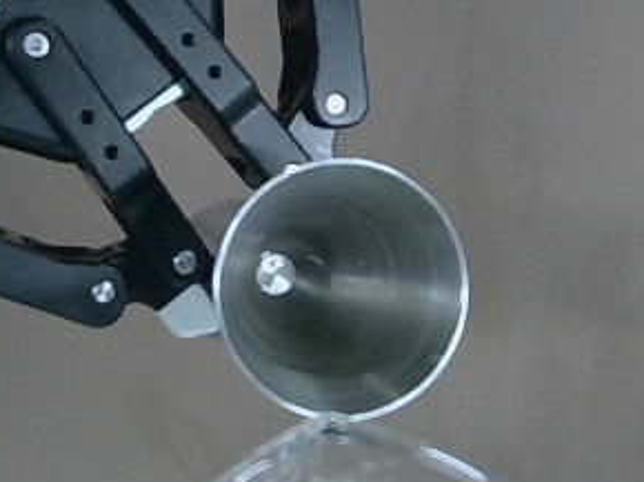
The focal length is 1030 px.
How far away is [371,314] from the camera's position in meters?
0.23

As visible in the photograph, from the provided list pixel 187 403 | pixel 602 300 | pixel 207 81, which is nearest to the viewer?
pixel 207 81

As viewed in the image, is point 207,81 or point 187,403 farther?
point 187,403

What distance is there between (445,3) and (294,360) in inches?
11.67

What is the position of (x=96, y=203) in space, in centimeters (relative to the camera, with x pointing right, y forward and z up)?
(-9.6, 43.1, 1.6)

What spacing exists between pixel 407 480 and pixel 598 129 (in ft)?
0.58

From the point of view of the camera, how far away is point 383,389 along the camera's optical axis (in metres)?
0.21

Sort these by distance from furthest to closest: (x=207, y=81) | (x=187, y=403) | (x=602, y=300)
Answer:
(x=602, y=300)
(x=187, y=403)
(x=207, y=81)

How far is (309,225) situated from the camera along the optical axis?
224 millimetres

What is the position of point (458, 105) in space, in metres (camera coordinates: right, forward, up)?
(0.061, 0.459, 0.061)

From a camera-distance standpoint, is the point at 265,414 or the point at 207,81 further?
the point at 265,414

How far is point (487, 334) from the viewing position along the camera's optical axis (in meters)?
0.43

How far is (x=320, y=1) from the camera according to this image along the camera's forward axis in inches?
8.83

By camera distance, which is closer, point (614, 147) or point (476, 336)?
point (476, 336)

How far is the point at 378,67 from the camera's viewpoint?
46.1 centimetres

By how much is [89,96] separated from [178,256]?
0.04m

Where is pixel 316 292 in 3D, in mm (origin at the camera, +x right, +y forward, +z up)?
(-1, 239, -12)

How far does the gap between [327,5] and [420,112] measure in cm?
23.6

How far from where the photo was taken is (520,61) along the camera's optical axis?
468 millimetres

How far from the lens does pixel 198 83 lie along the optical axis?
0.701ft

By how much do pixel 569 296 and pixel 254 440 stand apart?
145 mm

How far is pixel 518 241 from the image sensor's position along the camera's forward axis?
44.4 cm

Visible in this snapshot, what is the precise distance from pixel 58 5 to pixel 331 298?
0.09 meters
